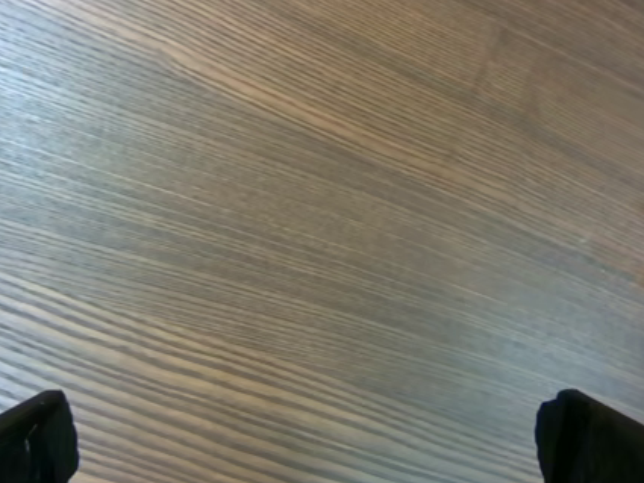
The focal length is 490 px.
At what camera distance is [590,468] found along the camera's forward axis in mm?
85

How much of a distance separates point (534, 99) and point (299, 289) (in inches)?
7.01

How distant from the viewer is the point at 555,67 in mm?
293

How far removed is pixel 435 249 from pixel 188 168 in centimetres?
14.3

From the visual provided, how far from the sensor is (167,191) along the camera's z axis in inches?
9.65

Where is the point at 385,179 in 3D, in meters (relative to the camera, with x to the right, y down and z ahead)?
(0.035, -0.034, 0.272)

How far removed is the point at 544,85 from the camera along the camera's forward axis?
292 mm

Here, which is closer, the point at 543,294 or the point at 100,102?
the point at 100,102

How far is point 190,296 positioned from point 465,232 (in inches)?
6.23

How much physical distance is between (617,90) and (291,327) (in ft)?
0.807

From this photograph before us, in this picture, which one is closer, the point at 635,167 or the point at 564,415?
the point at 564,415

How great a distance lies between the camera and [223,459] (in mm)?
261

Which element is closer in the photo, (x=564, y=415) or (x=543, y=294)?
(x=564, y=415)

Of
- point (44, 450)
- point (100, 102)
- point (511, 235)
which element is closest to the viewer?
point (44, 450)

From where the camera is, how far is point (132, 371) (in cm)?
24.7

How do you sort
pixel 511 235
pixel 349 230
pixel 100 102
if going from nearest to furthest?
pixel 100 102 → pixel 349 230 → pixel 511 235

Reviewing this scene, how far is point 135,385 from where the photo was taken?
24.8cm

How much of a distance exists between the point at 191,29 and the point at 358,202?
0.122m

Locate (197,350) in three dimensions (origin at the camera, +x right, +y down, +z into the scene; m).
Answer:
(-0.065, 0.057, 0.254)

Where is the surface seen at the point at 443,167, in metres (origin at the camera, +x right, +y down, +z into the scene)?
(0.068, -0.042, 0.280)

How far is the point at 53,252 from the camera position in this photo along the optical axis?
0.235 m

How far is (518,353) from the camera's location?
0.983 feet

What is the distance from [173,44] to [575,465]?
238 mm
